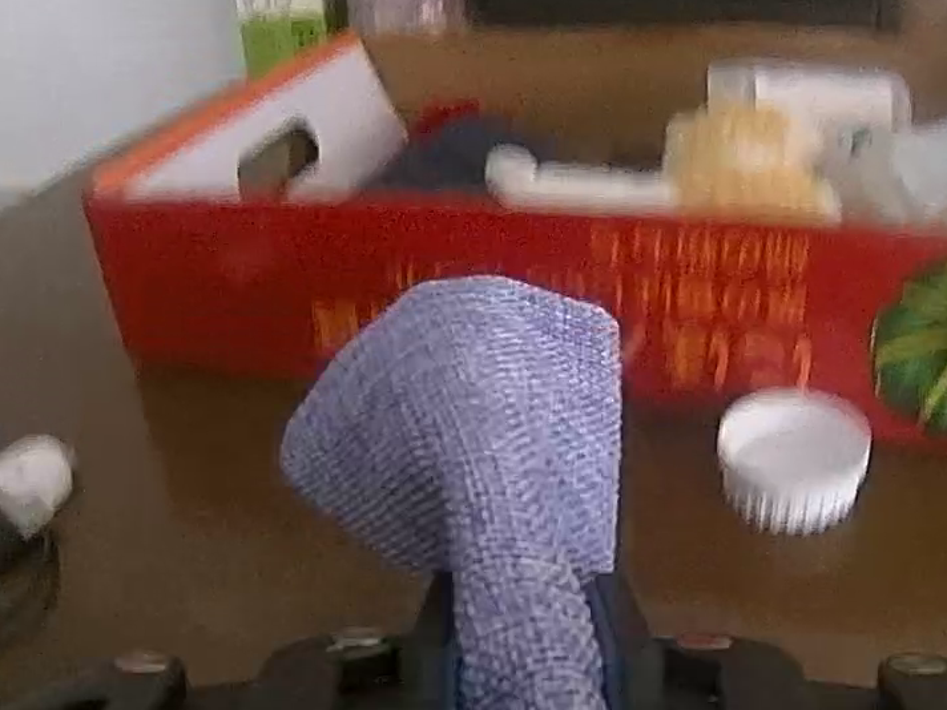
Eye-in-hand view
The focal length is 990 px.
1. Would a 0.096 m gap between the fingers be too small for the white cap seen at 793,451? Answer yes or no.
No
2. The purple cloth seen at 502,451 is staying where it is; to get the white cap seen at 793,451 there, must it go farther from the camera or closer to it?
Closer
3. If the robot picked up the white cap seen at 793,451, which horizontal direction would it need to carry it to reach the purple cloth seen at 502,451?
Left
